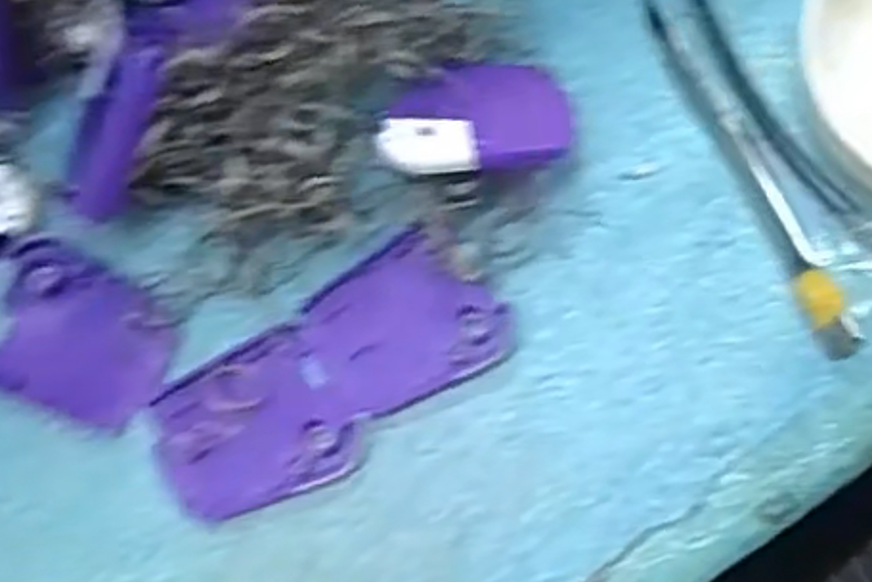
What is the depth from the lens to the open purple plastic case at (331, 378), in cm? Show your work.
Edge pixels: (171, 493), (486, 286)
Physical size across the view ≈ 12.2 cm
Size in pixels = √((486 - 171)² + (493 - 286)²) = 377 px
Focal length ≈ 1160 px
Distance from the camera = focal length × physical size / size in pixels = 1160 × 12.2 / 377 = 37.5 cm
